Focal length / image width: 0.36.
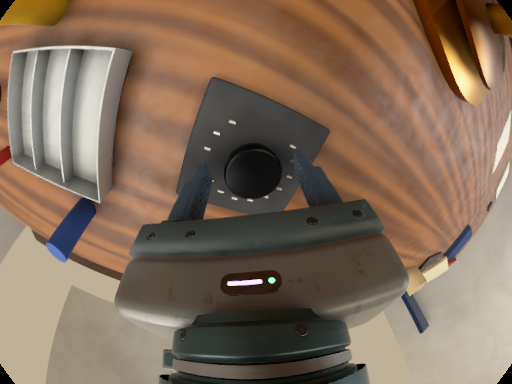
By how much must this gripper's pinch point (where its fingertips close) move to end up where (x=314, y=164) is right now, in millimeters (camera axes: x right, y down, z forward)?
(71, -9, 41)

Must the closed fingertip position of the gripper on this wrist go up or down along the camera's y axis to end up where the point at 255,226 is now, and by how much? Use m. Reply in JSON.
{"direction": "down", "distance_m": 0.036}

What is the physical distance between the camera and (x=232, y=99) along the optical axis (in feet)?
0.49

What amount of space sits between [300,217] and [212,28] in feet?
0.55

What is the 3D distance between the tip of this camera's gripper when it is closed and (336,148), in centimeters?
10.5

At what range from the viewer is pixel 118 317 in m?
1.77

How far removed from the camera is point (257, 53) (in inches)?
5.23

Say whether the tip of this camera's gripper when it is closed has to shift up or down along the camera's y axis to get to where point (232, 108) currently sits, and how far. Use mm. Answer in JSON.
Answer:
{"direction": "up", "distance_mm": 52}

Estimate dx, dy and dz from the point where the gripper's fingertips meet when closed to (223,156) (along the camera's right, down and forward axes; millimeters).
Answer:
(-28, -13, 15)

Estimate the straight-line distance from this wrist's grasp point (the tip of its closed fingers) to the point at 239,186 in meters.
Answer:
0.02

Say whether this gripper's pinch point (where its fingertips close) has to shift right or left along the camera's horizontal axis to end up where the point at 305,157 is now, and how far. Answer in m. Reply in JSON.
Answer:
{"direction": "right", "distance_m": 0.043}

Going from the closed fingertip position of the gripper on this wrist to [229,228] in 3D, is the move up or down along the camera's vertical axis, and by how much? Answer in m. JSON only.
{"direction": "down", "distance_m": 0.037}

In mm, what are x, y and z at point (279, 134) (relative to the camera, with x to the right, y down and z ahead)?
(23, -55, 172)

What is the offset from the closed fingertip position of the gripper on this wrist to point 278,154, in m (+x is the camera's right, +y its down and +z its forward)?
(0.026, -0.016, 0.022)

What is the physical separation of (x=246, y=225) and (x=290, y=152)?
129mm

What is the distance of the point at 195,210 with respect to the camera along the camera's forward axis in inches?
4.56

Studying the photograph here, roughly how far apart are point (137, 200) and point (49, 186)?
179 millimetres

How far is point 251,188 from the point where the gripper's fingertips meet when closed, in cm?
1.9

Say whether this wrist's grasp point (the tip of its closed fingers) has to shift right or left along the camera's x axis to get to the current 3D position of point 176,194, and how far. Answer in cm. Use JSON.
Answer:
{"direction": "left", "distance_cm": 8.8}

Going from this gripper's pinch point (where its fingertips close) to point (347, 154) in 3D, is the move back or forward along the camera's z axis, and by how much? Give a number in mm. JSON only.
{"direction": "forward", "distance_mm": 39}
